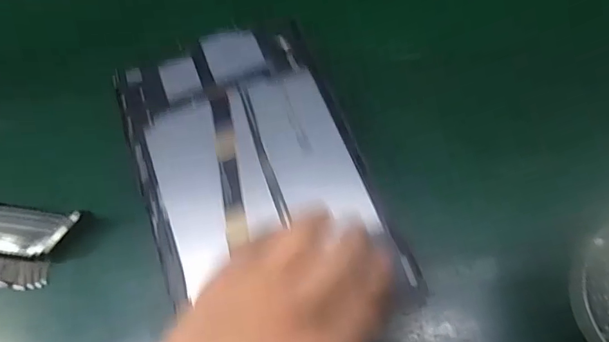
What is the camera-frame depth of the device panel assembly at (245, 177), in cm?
32.2
